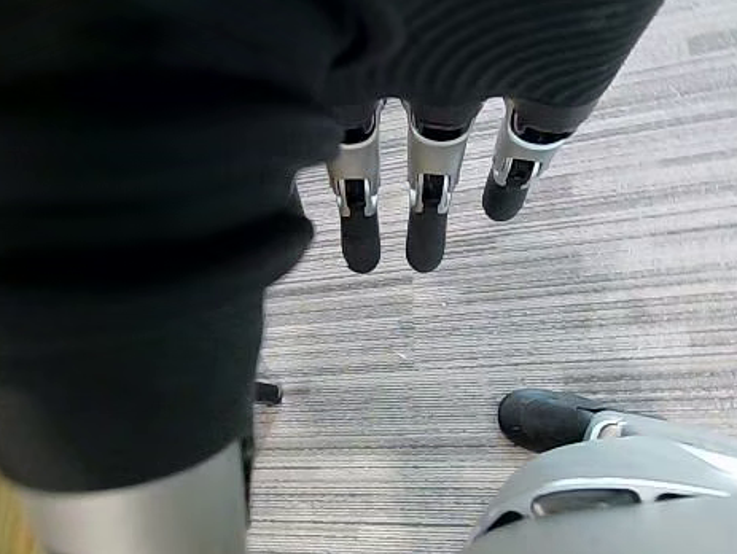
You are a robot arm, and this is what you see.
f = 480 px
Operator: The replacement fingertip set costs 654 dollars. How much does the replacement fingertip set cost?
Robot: 654 dollars
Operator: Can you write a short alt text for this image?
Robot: Black and silver robot fingers over a grey striped surface.
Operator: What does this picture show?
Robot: It shows silver and black robotic fingers and a dark, ribbed covering above a grey streaked surface that looks like carpet.
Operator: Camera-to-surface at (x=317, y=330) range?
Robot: 646 millimetres
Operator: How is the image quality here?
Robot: The picture is a little soft, with the dark parts on the left blurry and short on detail.
